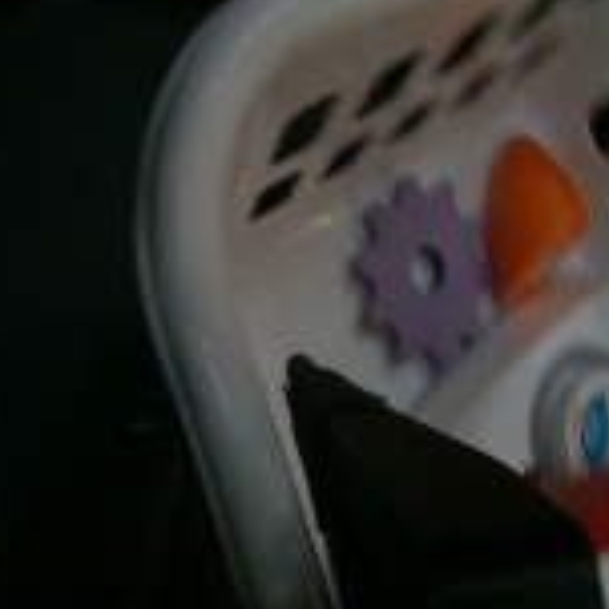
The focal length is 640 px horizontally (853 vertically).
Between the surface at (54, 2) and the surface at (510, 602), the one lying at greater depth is the surface at (54, 2).
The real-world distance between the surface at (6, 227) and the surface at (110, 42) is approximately 60 mm.
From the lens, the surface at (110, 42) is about 211 mm away.
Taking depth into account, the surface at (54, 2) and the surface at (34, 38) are 12 mm apart.
